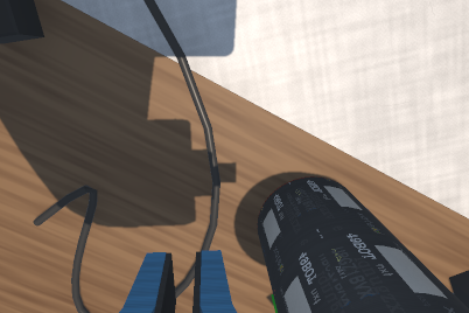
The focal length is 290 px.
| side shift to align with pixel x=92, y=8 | Left 5.4cm. |
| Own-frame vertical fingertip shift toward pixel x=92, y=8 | Up. |
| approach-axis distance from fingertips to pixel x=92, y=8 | 9.7cm. |
